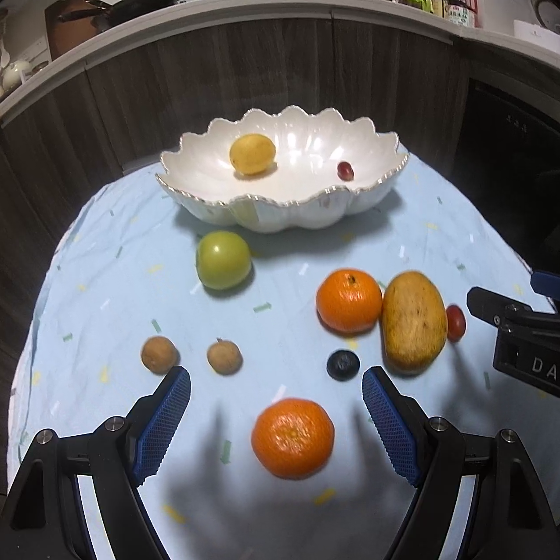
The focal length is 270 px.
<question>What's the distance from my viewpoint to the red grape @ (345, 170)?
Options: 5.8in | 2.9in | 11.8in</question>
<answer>11.8in</answer>
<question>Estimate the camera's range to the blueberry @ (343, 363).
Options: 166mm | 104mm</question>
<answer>166mm</answer>
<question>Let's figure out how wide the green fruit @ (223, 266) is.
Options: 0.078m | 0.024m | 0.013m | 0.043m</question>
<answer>0.043m</answer>
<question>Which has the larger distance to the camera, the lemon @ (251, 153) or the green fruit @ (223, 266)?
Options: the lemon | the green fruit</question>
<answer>the lemon</answer>
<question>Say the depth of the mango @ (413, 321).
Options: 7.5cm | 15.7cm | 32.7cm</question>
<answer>15.7cm</answer>
